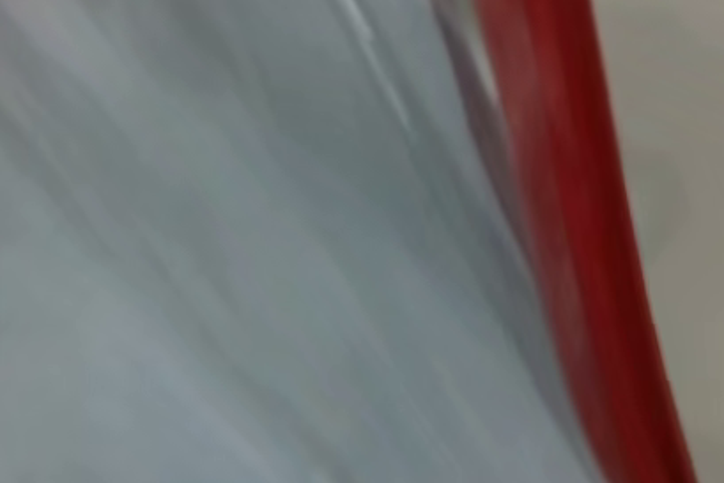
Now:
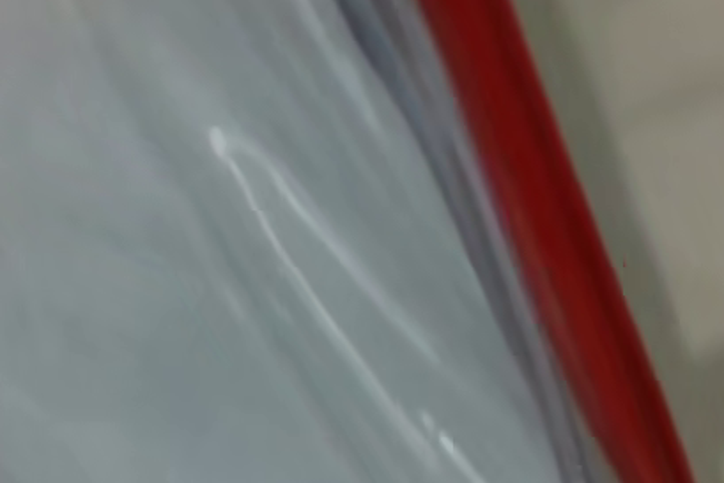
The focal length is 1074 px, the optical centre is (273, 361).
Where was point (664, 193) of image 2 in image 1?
out of view
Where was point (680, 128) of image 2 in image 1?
out of view
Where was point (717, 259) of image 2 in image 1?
out of view
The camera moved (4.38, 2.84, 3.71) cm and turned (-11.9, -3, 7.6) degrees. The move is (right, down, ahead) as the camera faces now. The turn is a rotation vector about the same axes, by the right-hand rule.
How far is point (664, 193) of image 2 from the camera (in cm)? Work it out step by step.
In image 1: out of view, so can't triangulate
Depth by eye ≈ 18.7 cm
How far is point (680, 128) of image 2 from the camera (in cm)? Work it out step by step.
In image 1: out of view, so can't triangulate
Depth by eye ≈ 18.6 cm
